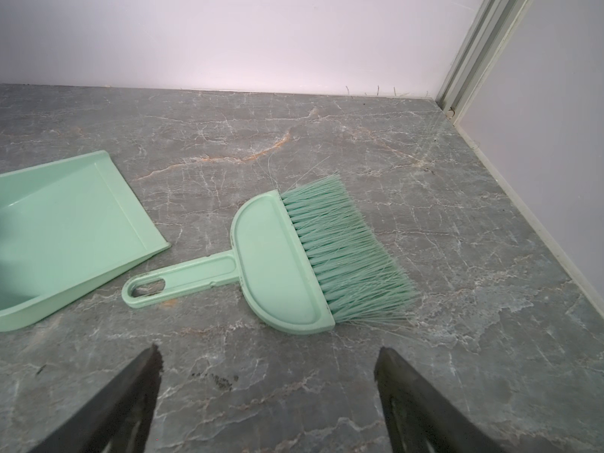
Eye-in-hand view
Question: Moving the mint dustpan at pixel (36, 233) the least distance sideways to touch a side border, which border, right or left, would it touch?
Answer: left

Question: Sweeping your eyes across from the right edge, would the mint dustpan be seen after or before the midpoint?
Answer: after

